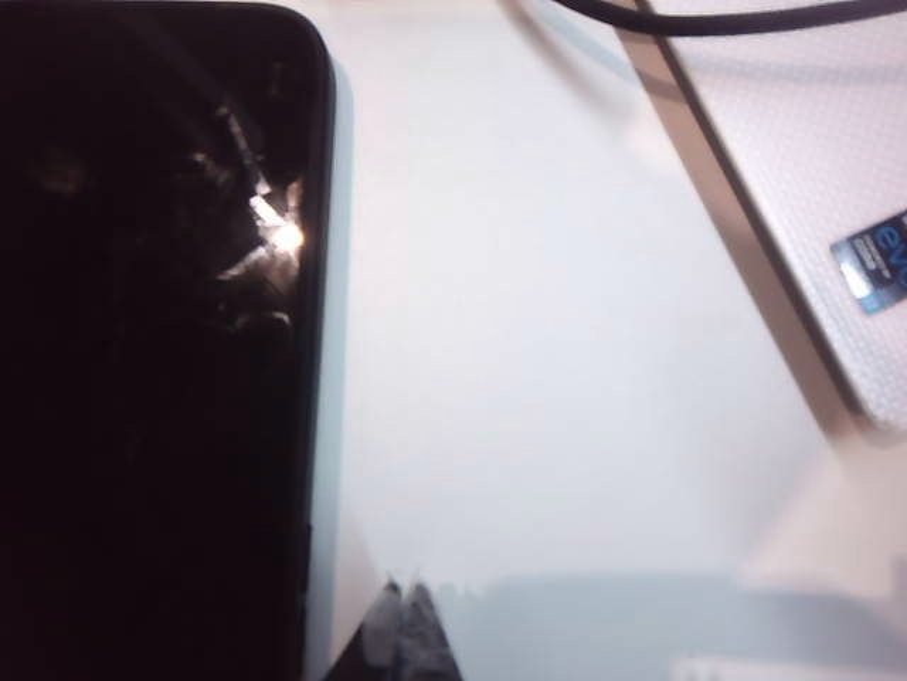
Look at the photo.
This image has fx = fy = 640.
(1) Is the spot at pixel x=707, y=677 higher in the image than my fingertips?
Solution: No.
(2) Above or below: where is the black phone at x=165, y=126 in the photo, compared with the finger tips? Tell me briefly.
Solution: The black phone at x=165, y=126 appears above the finger tips in the photo.
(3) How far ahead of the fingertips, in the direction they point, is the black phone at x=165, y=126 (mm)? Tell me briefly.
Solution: 62 mm.
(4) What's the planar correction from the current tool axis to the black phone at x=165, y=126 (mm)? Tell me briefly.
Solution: Roughly 48 mm left and 52 mm up.
